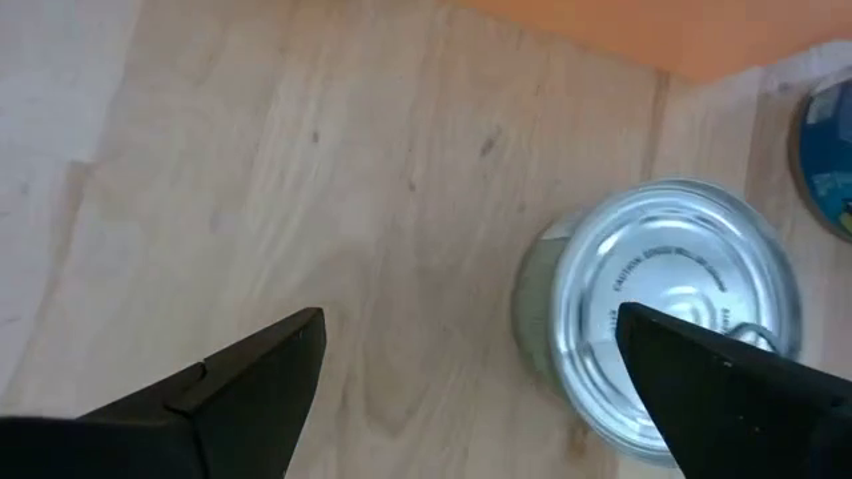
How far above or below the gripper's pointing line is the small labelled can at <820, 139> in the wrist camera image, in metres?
Looks like 0.037m up.
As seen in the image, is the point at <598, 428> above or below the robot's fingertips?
In the image, the point at <598, 428> is below the robot's fingertips.
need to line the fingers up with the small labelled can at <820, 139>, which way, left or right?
Right.
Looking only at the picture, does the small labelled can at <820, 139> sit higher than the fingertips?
Yes.
